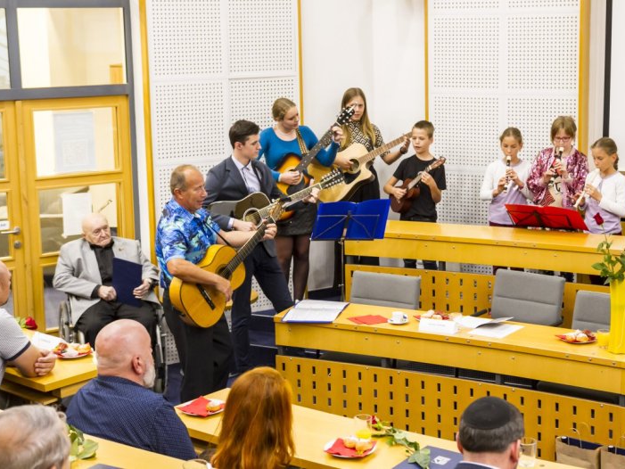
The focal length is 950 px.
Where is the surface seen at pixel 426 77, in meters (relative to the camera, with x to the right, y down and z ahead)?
(1.18, -1.63, 9.87)

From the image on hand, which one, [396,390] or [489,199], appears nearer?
[396,390]

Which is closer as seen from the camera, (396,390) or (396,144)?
(396,390)

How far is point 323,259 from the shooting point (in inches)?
395

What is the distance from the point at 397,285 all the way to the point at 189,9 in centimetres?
331

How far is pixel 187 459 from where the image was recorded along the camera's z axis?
4.22m

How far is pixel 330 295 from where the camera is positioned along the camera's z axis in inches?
397

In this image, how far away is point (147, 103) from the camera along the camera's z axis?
8420 mm

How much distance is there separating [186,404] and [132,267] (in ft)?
8.37

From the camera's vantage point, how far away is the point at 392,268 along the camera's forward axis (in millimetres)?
8110

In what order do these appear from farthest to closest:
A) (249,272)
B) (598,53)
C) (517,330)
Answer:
(598,53) > (249,272) > (517,330)

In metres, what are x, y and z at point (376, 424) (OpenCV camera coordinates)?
(0.32, 0.94, 4.71)

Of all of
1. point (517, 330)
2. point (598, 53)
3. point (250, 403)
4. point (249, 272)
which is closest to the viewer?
point (250, 403)

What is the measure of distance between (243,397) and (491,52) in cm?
656

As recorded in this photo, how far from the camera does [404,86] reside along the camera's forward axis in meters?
10.0

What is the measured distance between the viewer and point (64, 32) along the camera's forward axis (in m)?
8.03

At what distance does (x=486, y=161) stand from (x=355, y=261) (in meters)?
1.68

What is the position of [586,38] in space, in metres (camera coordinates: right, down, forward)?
(2.56, -1.83, 8.93)

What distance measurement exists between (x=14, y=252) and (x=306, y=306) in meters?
2.66

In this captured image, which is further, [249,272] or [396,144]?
[396,144]

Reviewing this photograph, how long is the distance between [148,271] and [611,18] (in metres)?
4.87

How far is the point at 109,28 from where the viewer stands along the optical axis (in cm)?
829

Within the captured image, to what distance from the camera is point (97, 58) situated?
824 centimetres
